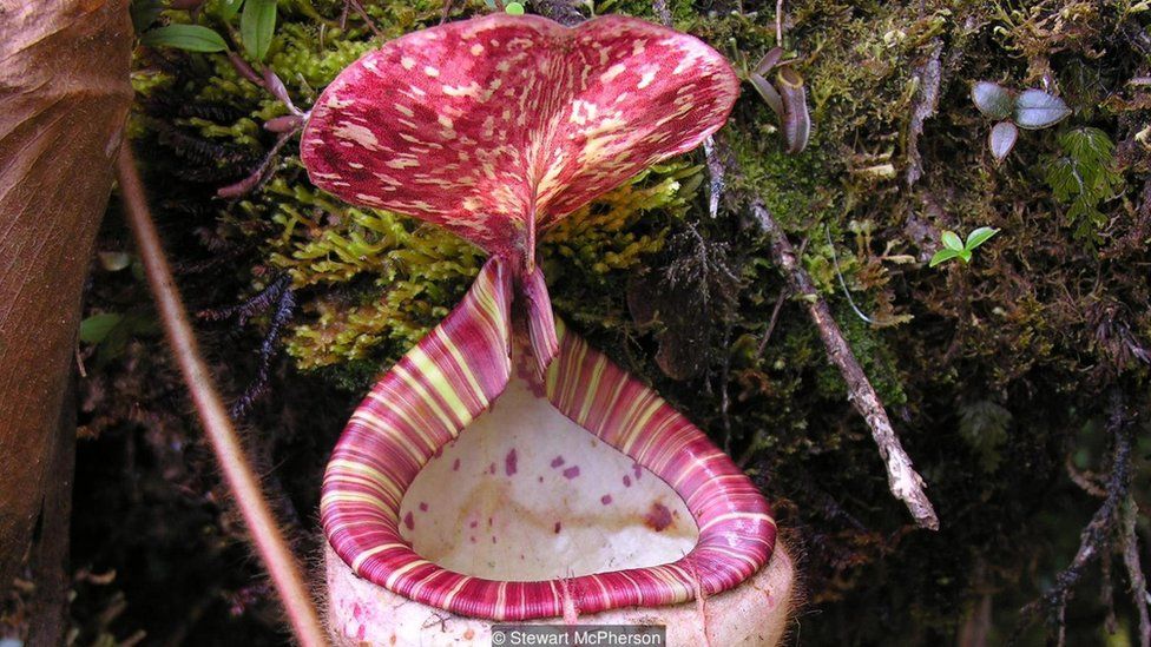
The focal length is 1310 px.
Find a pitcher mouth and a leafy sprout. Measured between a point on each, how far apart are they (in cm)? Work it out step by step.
Pitcher mouth: pixel (590, 405), depth ≈ 29.7 cm
Leafy sprout: pixel (1015, 113), depth ≈ 31.0 cm
Gap in the image plane ≈ 12.2 cm
Depth gap = 31.0 − 29.7 = 1.3 cm
Distance = √(gap in the image plane² + depth gap²) = √(12.2² + 1.3²) = 12.3 cm
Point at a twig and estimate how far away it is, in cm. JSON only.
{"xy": [853, 376], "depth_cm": 30.2}
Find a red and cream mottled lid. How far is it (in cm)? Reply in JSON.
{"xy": [513, 120], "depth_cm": 24.8}
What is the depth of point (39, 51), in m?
0.252
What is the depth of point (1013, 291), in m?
0.325
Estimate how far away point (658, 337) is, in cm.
31.5
